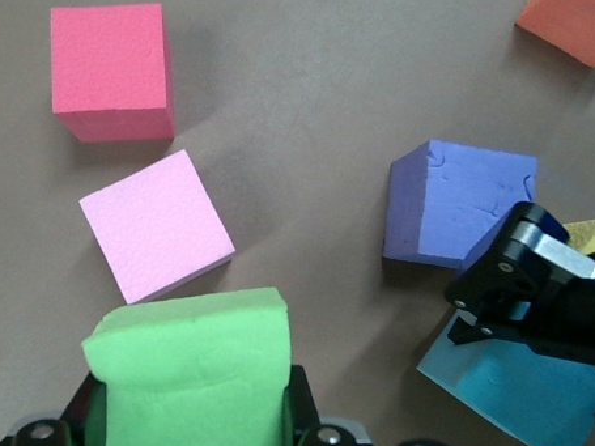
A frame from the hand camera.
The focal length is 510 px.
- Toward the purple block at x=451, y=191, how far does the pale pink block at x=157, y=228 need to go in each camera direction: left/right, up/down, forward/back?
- right: 15.3 cm, up: 1.9 cm and forward: 0.9 cm
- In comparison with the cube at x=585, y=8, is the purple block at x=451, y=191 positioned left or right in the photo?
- left
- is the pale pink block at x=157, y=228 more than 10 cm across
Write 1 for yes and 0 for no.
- 0
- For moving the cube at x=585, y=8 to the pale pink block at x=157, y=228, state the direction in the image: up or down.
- down
